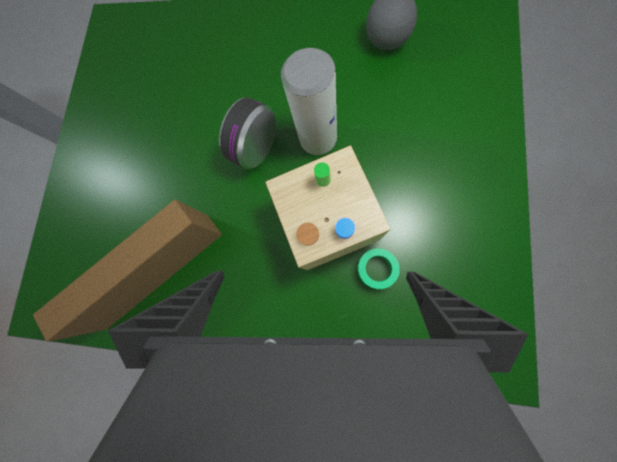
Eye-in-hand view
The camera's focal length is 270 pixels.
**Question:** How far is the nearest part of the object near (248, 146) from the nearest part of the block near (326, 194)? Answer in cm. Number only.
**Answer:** 5.3

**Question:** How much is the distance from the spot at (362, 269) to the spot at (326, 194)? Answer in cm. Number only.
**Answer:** 10.6

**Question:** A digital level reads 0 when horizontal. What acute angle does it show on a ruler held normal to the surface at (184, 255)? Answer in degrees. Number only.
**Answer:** 0

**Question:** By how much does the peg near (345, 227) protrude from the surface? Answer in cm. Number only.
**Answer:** 1.4

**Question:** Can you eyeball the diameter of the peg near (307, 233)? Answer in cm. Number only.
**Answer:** 2.4

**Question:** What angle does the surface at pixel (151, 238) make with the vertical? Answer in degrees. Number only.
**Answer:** 90

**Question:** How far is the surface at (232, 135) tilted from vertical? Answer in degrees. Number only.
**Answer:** 59

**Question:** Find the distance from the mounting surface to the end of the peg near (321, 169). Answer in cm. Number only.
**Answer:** 2.7

